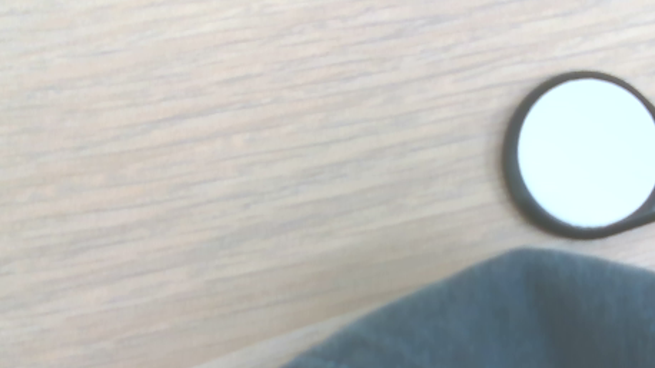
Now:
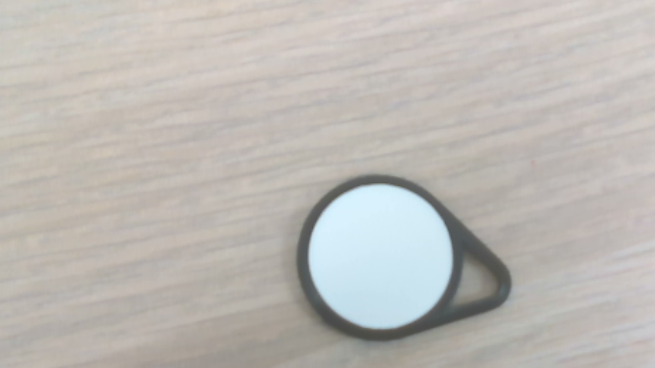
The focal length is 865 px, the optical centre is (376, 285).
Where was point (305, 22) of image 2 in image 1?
out of view
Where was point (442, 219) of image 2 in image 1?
[651, 115]
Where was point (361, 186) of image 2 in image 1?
[568, 81]
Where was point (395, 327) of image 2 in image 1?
[604, 225]
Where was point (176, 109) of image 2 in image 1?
[378, 6]
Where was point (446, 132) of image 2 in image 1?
[647, 29]
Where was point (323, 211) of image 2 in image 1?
[531, 106]
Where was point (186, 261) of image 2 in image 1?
[390, 161]
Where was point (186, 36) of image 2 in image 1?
out of view
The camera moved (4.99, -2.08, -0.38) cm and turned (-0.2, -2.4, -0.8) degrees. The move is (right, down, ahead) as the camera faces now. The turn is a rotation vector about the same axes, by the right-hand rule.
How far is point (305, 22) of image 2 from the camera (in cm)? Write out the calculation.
Same point in image 1: out of view, so can't triangulate
Estimated depth ≈ 18.2 cm
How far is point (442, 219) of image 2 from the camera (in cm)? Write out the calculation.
Same point in image 1: (651, 115)
Lens distortion: small
Corrected for the turn = (651, 115) rotated by (0.2, 2.4, 0.8) degrees = (694, 114)
Disparity in x = 694 - 442 = 252 px
Pixels from centre = 694 - 376 = 318 px
Depth = (focal length * move right - pixels from centre * move ahead) / disparity = (865 * 4.99 - 318 * (-0.38)) / 252 = (4316.35 - (-120.84)) / 252 = 4437.19 / 252 = 17.6 cm
